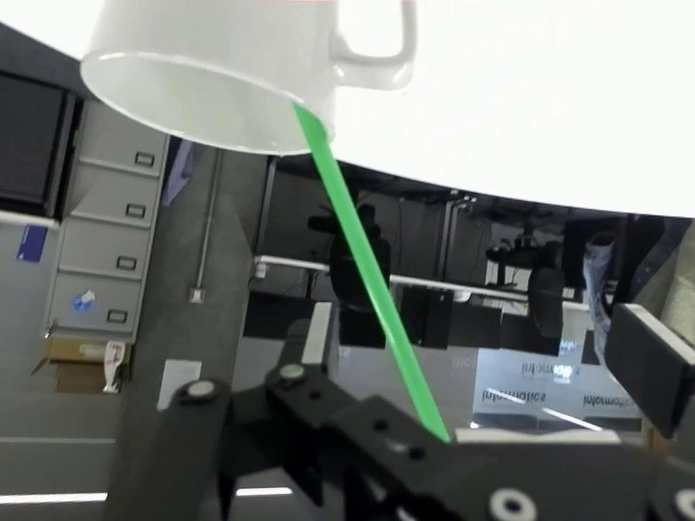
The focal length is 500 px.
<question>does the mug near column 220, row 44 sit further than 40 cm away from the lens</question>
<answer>No.</answer>
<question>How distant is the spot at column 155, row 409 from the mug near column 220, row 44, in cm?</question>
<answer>326.0 cm.</answer>
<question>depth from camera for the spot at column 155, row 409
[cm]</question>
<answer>305.7 cm.</answer>
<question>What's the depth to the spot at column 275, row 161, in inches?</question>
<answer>134.0 in.</answer>
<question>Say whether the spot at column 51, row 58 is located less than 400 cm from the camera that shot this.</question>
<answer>Yes.</answer>
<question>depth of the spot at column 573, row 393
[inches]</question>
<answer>191.2 in.</answer>
